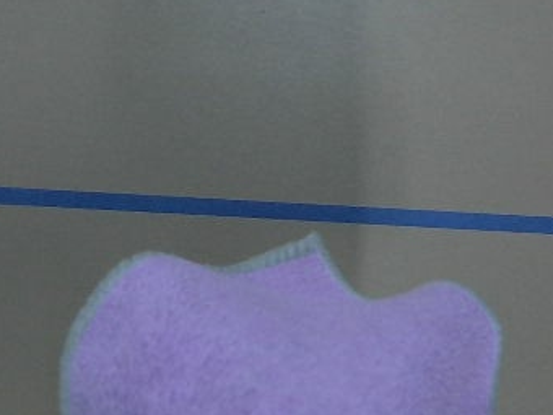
How far does the camera sit from the spot at pixel [235, 75]? In meters, please. Digits only.
0.440
Tell me the distance between the spot at pixel [267, 33] and the spot at pixel [235, 75]. In meters, please. Digits only.
0.032
Estimate how far from the lens the spot at pixel [267, 33] is. In meters, please. Digits only.
0.442
